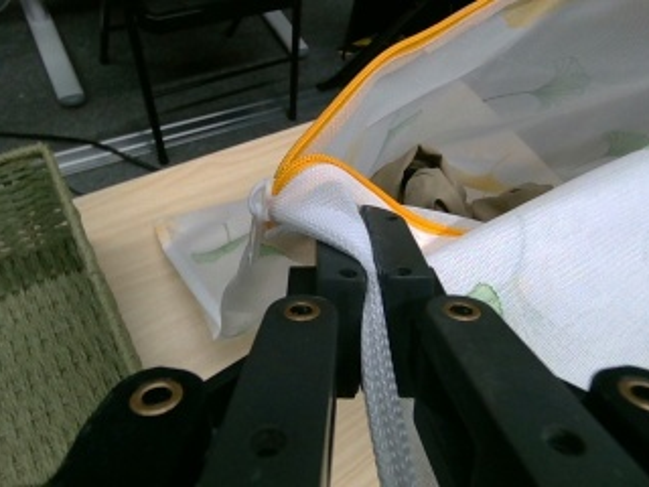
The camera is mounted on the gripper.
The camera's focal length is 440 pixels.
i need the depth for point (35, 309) approximately 13.8 inches
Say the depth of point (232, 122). approximately 52.6 inches
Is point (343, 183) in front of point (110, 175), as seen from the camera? yes
